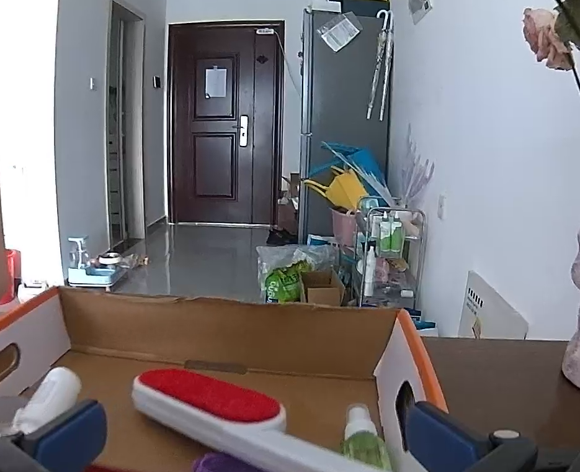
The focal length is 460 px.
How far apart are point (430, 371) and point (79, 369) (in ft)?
1.01

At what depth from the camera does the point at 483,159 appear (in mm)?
1309

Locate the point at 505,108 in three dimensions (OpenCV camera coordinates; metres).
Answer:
(0.594, -0.363, 1.145)

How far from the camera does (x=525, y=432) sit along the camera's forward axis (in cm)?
31.6

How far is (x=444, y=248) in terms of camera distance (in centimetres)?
165.3

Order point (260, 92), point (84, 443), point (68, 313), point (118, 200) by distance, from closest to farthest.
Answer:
point (84, 443) → point (68, 313) → point (118, 200) → point (260, 92)

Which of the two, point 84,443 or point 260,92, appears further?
point 260,92

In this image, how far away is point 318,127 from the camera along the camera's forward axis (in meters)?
2.89

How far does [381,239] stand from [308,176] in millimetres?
1158

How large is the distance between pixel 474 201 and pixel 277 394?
3.945 ft

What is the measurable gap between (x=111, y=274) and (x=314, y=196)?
1368 millimetres

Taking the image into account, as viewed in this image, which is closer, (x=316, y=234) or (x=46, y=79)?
(x=46, y=79)

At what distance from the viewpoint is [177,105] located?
4529mm

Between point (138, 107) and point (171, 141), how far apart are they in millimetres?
813

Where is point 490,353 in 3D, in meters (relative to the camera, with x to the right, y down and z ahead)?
(0.220, 0.121, 0.457)

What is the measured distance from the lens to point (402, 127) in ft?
8.10

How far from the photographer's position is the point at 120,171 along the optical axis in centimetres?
363.5

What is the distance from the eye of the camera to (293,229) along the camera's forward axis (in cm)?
397.8

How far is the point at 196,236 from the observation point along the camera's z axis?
4.27 meters

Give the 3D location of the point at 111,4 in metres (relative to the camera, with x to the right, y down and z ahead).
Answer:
(-1.307, -1.821, 3.035)

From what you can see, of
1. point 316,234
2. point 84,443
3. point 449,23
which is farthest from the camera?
point 316,234

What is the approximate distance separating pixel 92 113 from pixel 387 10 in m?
2.10

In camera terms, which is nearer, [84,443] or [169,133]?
[84,443]
